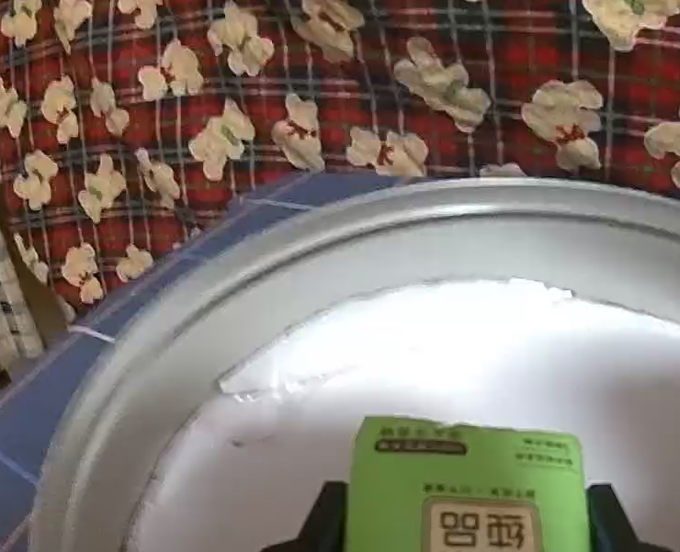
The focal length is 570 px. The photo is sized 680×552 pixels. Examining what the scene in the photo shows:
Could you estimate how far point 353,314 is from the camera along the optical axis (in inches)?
9.70

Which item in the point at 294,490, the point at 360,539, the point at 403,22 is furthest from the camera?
the point at 403,22

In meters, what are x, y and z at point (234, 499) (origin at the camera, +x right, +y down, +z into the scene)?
(-0.038, 0.073, 0.176)

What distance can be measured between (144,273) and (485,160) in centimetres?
27.0

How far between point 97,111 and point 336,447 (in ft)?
1.82

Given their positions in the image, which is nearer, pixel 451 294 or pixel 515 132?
pixel 451 294

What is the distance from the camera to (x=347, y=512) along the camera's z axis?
10.1 centimetres

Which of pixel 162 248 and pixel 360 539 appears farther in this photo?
pixel 162 248

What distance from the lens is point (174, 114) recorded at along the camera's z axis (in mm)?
563

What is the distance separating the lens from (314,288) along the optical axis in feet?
0.76

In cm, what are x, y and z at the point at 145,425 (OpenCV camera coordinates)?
(-6.7, 4.7, 17.7)

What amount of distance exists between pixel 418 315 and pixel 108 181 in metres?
0.52

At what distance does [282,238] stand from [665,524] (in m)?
0.18

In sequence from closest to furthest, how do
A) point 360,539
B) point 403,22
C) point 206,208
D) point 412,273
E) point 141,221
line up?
point 360,539 → point 412,273 → point 403,22 → point 206,208 → point 141,221

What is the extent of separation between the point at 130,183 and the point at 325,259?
0.48 metres

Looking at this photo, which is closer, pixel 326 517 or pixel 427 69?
pixel 326 517

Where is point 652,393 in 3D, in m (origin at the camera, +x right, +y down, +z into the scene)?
(0.123, 0.045, 0.194)

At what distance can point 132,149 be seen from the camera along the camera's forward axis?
1.976 ft

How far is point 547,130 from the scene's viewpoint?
0.39 m

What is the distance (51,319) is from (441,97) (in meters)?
0.64

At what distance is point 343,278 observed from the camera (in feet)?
0.79

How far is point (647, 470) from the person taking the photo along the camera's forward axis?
162mm

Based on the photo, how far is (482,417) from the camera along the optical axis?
0.653 ft
